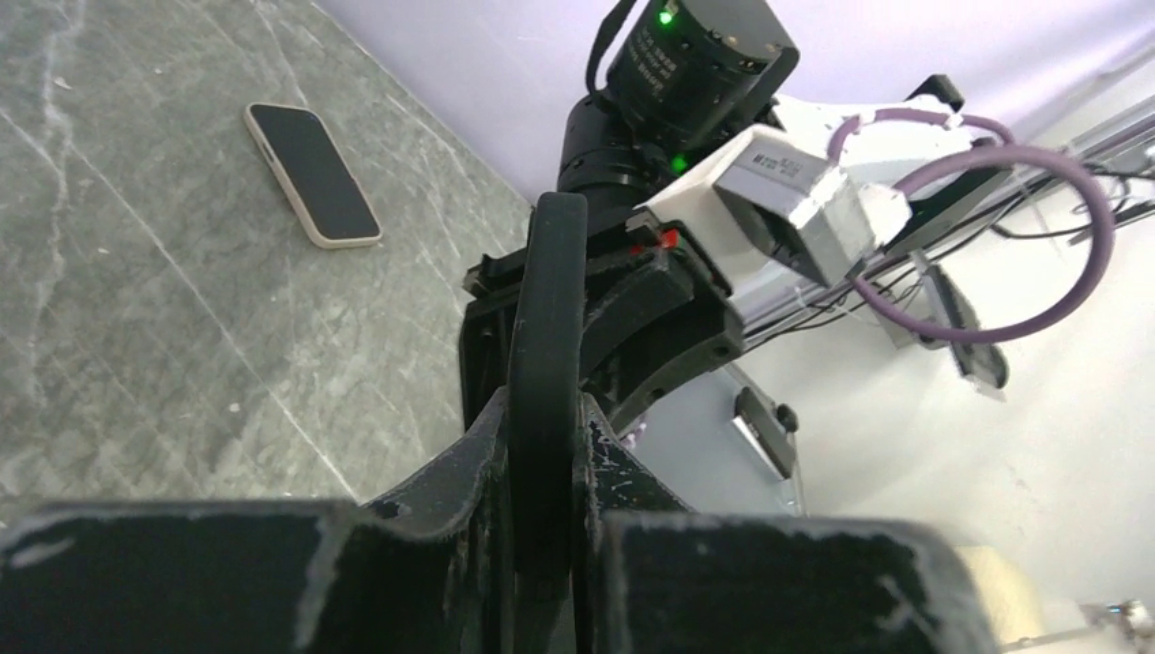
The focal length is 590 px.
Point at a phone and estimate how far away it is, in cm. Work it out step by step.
Location: (286, 128)
Endpoints: (274, 104), (353, 245)
Apparent span = √((353 − 274)² + (245 − 104)²) = 162 px
Physical span ≈ 15.4 cm
Distance from the camera = focal length × physical span / apparent span = 590 × 15.4 / 162 = 56.1 cm
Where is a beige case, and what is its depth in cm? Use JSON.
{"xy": [319, 239], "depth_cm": 50.5}
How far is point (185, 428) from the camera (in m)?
0.364
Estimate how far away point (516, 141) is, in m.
0.813
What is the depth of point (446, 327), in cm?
57.6
